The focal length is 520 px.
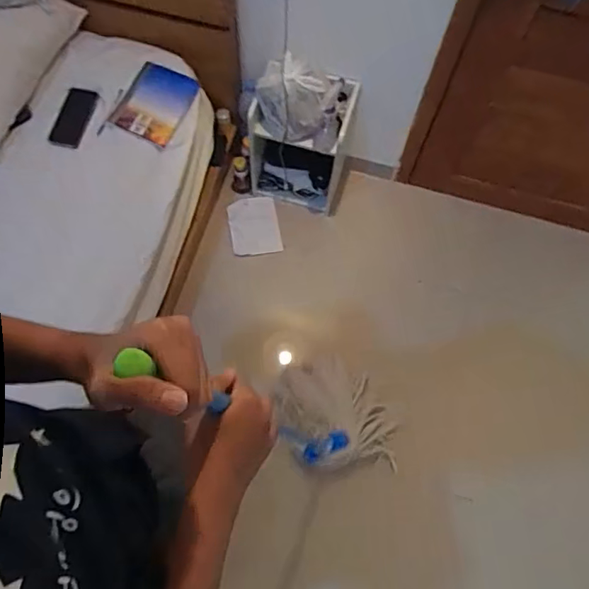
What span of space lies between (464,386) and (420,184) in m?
0.804

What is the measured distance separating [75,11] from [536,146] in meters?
1.302

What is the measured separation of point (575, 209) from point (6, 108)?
5.523 ft

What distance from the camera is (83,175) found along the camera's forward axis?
1308mm

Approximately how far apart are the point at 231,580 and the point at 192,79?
51.93 inches

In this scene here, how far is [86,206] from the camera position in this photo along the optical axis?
4.217ft

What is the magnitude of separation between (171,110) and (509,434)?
1.589 meters

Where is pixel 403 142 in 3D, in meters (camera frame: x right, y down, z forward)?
(0.362, -0.503, 1.735)

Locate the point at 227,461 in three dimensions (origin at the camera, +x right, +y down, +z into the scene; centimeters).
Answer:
(-6.3, 15.9, 49.7)

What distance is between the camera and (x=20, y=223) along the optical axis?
1.233m

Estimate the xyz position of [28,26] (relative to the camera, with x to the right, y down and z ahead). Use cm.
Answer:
(-65.9, -66.4, 129.8)

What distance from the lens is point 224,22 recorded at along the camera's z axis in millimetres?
1348

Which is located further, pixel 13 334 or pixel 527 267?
pixel 527 267

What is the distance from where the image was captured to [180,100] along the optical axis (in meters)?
1.354

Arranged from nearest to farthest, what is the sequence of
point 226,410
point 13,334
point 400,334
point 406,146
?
point 13,334 < point 226,410 < point 406,146 < point 400,334

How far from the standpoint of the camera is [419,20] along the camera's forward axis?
156.7 cm

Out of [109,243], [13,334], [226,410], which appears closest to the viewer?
[13,334]

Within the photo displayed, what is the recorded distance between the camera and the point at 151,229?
1282 mm

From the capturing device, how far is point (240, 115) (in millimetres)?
1587

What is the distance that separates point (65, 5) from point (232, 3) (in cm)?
41.7

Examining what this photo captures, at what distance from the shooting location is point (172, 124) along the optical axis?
1.321 m

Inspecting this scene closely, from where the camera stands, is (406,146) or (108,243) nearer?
(108,243)
